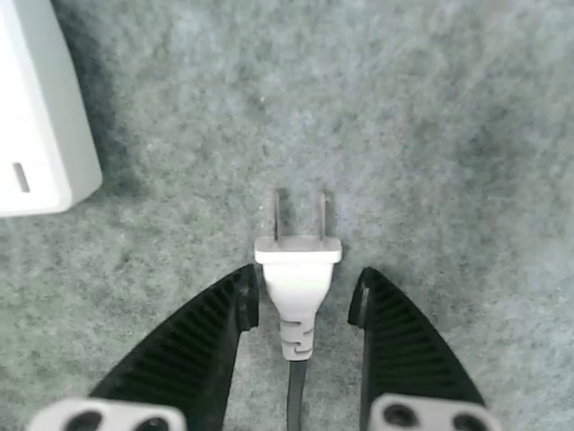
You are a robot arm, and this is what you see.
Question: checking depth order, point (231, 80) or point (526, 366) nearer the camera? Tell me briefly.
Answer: The closer one is point (231, 80).

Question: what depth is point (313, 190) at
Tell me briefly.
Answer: Roughly 12.4 centimeters from the viewpoint.

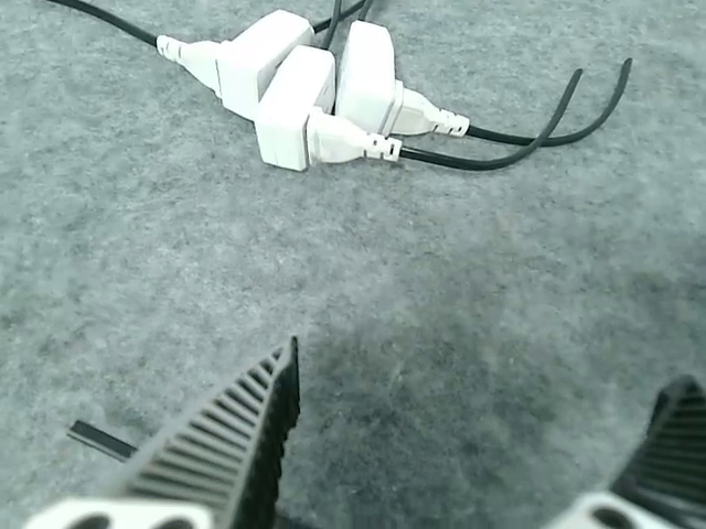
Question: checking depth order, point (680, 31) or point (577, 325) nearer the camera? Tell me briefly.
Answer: The closer one is point (577, 325).

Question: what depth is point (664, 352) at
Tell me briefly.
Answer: Roughly 16.1 centimeters from the viewpoint.

